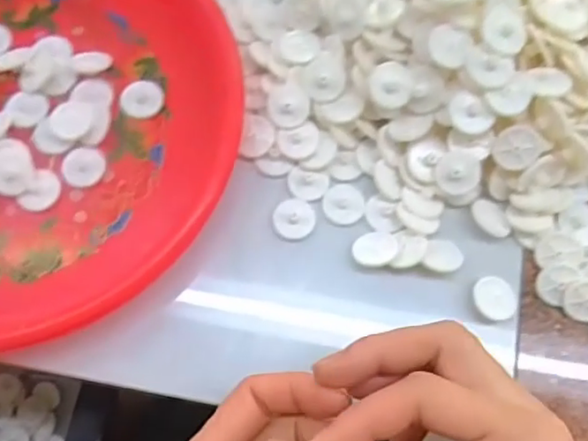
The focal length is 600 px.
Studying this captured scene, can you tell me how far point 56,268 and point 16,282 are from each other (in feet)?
0.065

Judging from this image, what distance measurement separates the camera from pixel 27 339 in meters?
0.261

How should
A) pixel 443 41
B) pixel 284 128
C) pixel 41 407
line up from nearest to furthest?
1. pixel 443 41
2. pixel 284 128
3. pixel 41 407

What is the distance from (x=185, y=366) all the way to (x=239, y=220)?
0.075 metres

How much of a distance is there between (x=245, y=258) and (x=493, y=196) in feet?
0.421

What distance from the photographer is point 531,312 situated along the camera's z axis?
0.292 metres

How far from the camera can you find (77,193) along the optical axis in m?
0.302

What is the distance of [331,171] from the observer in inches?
12.15

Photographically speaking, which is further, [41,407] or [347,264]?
[41,407]

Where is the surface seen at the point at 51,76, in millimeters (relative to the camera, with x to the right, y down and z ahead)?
(-127, -76, 315)

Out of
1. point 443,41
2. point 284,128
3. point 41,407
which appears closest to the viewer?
point 443,41

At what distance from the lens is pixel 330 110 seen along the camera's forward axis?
0.998ft

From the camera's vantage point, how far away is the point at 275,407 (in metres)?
0.239

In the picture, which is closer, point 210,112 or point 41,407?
point 210,112

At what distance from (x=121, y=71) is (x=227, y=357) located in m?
0.161

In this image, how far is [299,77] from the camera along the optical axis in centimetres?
30.5

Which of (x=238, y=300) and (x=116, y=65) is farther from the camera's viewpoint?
(x=116, y=65)

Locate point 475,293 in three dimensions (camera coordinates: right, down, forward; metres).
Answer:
(0.086, 0.035, 0.285)

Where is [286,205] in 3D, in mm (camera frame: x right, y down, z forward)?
(-4, -7, 303)

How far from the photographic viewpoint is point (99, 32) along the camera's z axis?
0.332m

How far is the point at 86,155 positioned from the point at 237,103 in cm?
8.2

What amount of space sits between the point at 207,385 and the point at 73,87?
0.557ft

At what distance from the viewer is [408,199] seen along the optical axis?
0.299 metres
